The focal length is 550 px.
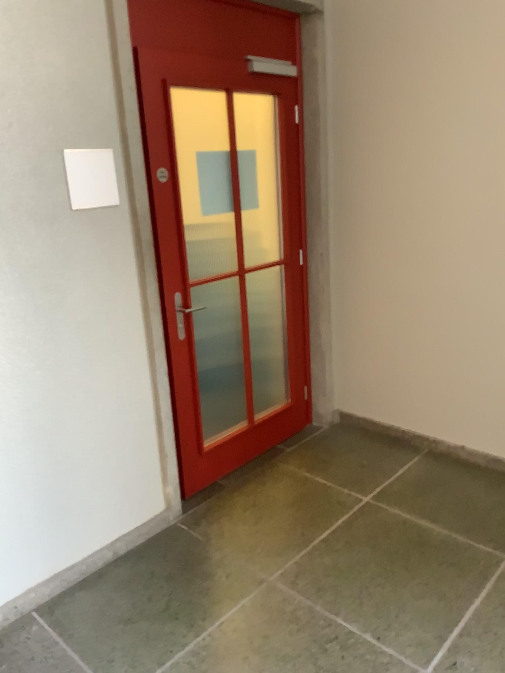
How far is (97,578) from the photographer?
229 cm

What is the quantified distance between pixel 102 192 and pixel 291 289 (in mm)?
1395

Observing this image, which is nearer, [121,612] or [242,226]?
[121,612]

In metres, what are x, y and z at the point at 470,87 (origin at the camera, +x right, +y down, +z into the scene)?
(1.03, -1.14, 2.59)

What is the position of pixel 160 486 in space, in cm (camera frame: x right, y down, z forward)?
(-43, 75, 261)

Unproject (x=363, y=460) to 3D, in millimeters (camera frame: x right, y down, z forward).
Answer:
(631, 741, 3107)

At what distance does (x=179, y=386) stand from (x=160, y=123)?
1.21 metres

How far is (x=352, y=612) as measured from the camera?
203cm

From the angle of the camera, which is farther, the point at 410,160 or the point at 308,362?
the point at 308,362

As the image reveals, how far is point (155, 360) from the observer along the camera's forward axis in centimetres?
248

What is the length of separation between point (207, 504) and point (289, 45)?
245 cm

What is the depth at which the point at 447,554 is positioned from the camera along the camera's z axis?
2303 mm

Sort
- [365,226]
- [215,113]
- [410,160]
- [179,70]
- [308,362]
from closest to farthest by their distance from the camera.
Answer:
[179,70] → [215,113] → [410,160] → [365,226] → [308,362]

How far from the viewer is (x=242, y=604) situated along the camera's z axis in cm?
210

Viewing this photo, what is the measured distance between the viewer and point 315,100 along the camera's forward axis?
123 inches

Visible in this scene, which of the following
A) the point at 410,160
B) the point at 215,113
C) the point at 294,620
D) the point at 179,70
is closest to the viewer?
the point at 294,620

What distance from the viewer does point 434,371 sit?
122 inches

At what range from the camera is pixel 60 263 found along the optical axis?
6.82 feet

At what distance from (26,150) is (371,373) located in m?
2.31

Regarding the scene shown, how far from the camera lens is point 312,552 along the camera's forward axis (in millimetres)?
2361

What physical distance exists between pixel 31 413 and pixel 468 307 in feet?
7.06

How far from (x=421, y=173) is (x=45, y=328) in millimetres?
2017

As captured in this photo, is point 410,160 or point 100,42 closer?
point 100,42
